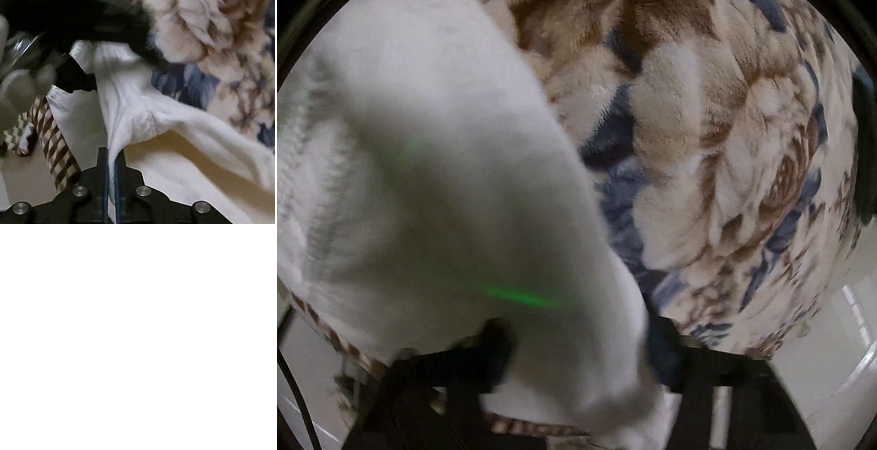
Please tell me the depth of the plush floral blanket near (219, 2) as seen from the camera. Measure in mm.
150mm

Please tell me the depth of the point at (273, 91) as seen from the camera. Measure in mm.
116mm

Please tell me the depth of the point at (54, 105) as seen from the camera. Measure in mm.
260mm

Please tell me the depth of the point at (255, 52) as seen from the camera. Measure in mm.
128mm

